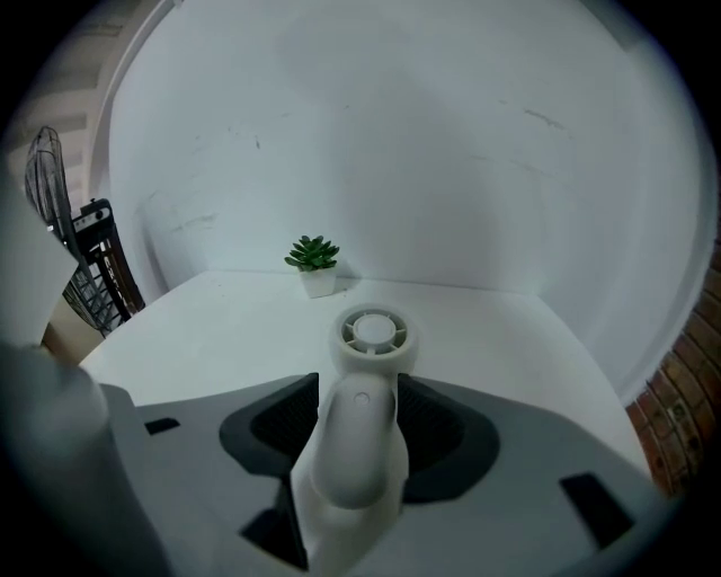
- Quick one: depth of the surface at column 499, row 266? No need to be exact.
- Around 0.23 m.
- Looking at this photo, would you say the surface at column 243, row 238 is nearer to the camera than the surface at column 379, row 147? Write 1 for yes and 0 for no.
- 0
- Relative to the camera, is the surface at column 437, row 376 farther off than the surface at column 514, row 311? Write 1 for yes and 0 for no.
- 0
